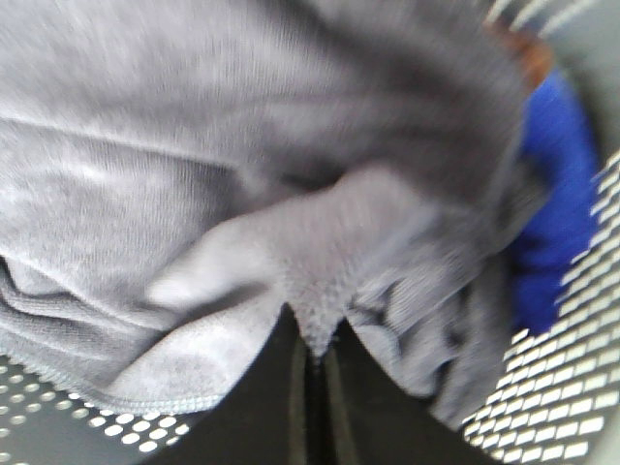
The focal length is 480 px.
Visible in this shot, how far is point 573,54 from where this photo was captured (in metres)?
0.195

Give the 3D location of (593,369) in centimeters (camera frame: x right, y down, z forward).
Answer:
(10.1, 5.6, 17.2)

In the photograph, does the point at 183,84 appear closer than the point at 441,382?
Yes

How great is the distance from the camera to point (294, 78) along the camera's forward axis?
0.603ft

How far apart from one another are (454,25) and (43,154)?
0.169 metres

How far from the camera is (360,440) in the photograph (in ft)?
0.209

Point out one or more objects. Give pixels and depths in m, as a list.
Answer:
- towel (243, 185): 0.199 m

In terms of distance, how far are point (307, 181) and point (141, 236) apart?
0.248ft

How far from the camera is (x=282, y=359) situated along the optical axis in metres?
0.088

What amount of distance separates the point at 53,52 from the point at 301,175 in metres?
0.108

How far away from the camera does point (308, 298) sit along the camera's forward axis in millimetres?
104

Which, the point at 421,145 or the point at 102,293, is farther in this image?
the point at 102,293

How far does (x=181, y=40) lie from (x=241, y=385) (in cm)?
14.6

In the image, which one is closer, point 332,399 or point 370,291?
point 332,399

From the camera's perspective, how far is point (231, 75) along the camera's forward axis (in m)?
0.189

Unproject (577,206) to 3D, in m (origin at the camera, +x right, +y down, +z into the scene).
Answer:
(0.111, -0.002, 0.198)

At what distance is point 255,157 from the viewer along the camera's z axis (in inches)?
7.61

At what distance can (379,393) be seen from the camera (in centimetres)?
7.8
